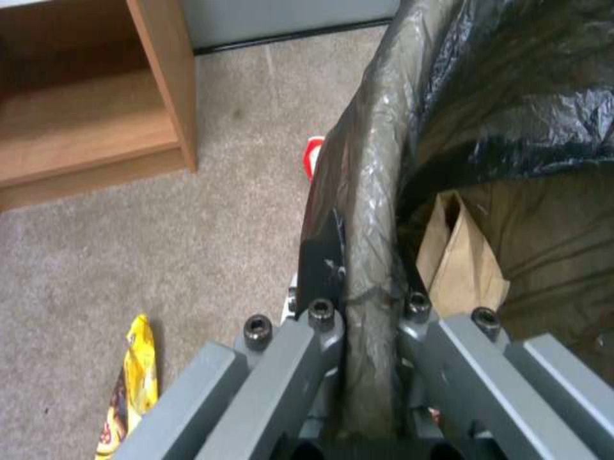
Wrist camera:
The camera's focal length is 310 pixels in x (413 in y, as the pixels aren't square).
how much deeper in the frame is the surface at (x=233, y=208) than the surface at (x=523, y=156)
The distance from the camera to the surface at (x=233, y=208) exceeds that to the surface at (x=523, y=156) by 39.4 centimeters.
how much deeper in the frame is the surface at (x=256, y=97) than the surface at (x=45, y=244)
The distance from the camera to the surface at (x=256, y=97) exceeds that to the surface at (x=45, y=244) by 16.6 centimeters.
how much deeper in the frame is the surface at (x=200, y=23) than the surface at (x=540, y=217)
The distance from the camera to the surface at (x=200, y=23) exceeds that to the surface at (x=540, y=217) by 52.3 centimeters.
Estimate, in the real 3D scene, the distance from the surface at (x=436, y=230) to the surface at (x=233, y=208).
Between the surface at (x=436, y=230) and the surface at (x=233, y=208), the distance is 41.1 centimeters.
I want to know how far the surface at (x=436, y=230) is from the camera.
The distance from the camera to the surface at (x=436, y=230) is 28.0 centimeters.
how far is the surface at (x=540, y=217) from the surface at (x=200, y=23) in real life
The surface at (x=200, y=23) and the surface at (x=540, y=217) sit about 79.2 centimeters from each other.
